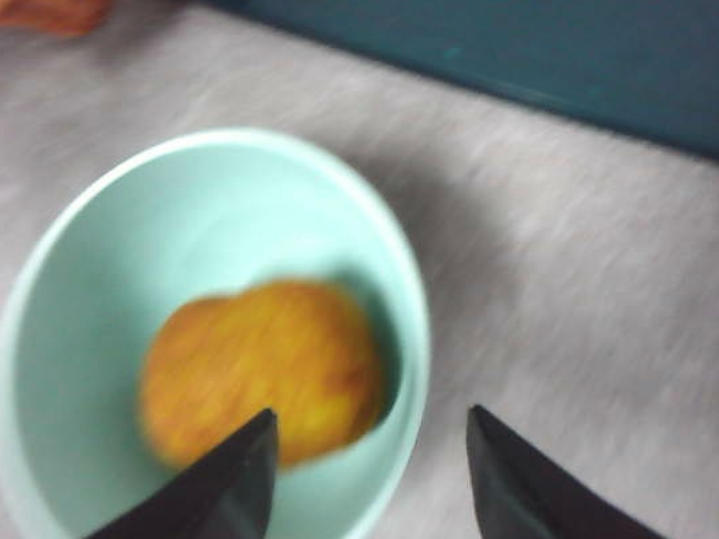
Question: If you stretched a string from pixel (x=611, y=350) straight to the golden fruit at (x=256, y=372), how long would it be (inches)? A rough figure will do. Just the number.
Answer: 4

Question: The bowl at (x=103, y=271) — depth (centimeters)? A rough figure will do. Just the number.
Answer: 19

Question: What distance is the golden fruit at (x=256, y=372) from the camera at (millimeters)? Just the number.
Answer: 163

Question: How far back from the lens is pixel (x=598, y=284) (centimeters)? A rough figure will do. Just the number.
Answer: 19

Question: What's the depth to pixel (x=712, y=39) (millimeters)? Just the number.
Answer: 187

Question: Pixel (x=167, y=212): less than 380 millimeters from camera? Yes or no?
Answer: Yes

